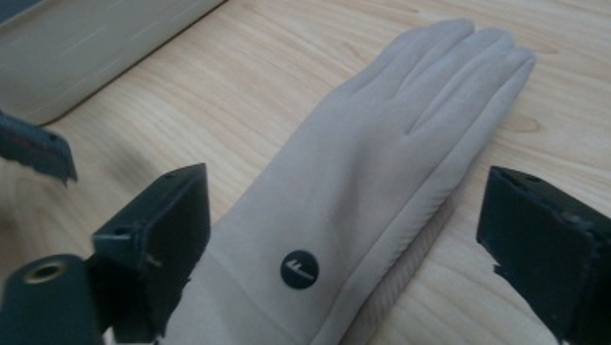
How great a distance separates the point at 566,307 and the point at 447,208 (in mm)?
108

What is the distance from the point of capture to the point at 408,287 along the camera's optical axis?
0.157 m

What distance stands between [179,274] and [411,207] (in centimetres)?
11.3

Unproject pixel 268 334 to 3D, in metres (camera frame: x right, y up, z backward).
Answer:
(-0.016, -0.071, -0.153)

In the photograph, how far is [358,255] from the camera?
0.518 ft

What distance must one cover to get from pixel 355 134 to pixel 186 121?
0.419 feet

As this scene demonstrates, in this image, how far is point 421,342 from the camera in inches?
5.68

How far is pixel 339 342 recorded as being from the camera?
14.8cm

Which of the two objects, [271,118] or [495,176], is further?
[271,118]

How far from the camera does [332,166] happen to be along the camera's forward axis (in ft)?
0.563

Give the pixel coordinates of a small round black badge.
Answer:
(297, 266)

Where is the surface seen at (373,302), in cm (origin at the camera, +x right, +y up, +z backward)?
(3.0, -5.8, -15.6)

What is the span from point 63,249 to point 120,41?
0.524 ft

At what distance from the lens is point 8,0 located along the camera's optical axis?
207 mm

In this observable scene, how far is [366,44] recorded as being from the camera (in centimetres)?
25.2

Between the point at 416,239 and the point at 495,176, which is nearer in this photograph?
the point at 495,176

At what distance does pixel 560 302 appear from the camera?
0.227 feet

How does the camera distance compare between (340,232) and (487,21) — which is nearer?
(340,232)
